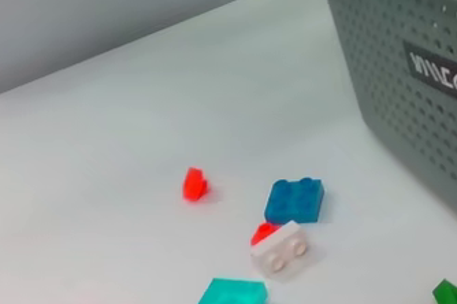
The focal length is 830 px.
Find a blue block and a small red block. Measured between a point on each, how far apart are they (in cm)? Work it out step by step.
Blue block: pixel (294, 200), depth ≈ 50.4 cm
Small red block: pixel (193, 182), depth ≈ 54.9 cm
Offset in the image plane ≈ 6.4 cm
Depth offset = 54.9 - 50.4 = 4.5 cm
Distance = √(offset in the image plane² + depth offset²) = √(6.4² + 4.5²) = 7.8 cm
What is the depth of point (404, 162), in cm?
50.2
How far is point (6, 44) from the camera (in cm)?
83.0
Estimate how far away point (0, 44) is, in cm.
82.9
